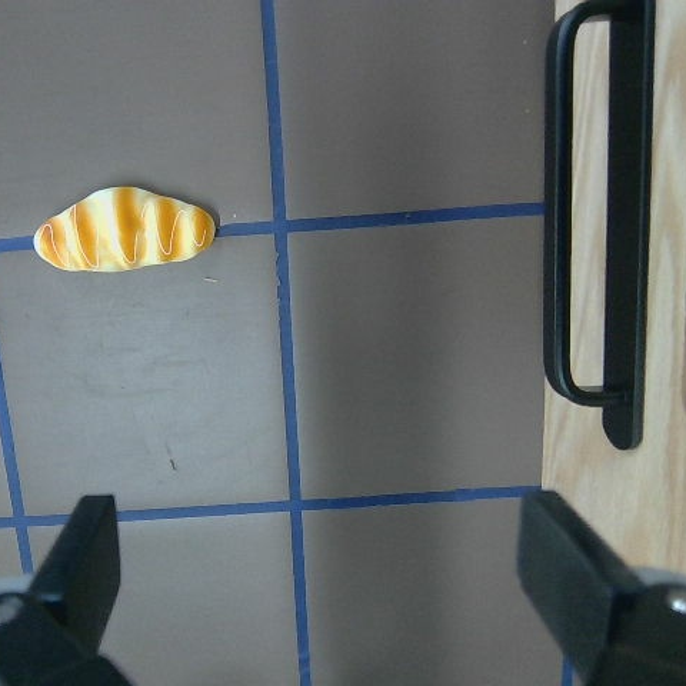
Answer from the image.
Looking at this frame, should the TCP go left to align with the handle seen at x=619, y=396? no
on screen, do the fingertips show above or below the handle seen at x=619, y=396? below
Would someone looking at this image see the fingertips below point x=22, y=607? no
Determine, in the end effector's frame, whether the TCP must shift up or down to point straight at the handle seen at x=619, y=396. down
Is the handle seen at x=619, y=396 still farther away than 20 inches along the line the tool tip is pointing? no
